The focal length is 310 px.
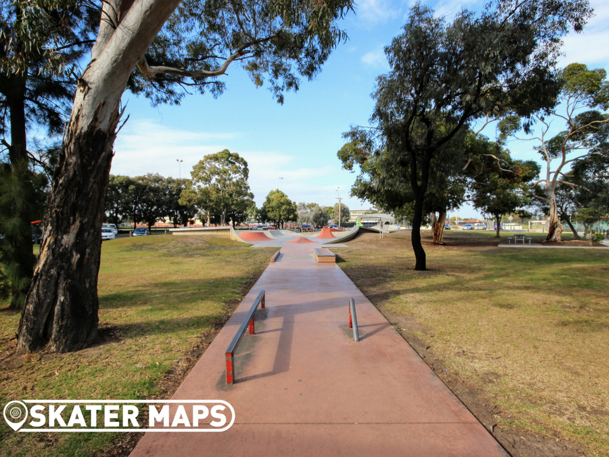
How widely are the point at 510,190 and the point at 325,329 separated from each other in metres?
25.7

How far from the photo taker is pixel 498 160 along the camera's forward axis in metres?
23.7

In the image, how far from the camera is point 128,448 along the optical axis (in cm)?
259

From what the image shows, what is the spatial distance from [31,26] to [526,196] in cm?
3251

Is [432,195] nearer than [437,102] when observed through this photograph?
No

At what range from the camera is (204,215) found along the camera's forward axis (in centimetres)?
5300

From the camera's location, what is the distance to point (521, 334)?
5.18 m

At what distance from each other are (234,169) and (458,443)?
45.1 metres

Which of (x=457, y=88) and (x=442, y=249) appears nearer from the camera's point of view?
(x=457, y=88)

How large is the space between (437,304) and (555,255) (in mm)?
14726

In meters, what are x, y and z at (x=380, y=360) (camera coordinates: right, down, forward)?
(1.02, 1.76, 4.19)

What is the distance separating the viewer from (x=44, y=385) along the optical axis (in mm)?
3479

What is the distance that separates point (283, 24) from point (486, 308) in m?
7.77

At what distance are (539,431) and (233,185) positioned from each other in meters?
44.9

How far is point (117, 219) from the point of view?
52344 millimetres

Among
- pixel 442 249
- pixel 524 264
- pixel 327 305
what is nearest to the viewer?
pixel 327 305

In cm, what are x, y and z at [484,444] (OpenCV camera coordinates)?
(151, 181, 262)

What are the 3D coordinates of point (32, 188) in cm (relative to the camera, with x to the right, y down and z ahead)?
(-496, -72, 571)

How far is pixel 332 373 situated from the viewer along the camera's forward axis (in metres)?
3.80

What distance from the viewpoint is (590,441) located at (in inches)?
104

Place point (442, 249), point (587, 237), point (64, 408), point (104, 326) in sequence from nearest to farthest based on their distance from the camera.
point (64, 408) < point (104, 326) < point (442, 249) < point (587, 237)

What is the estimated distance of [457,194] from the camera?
74.2 feet
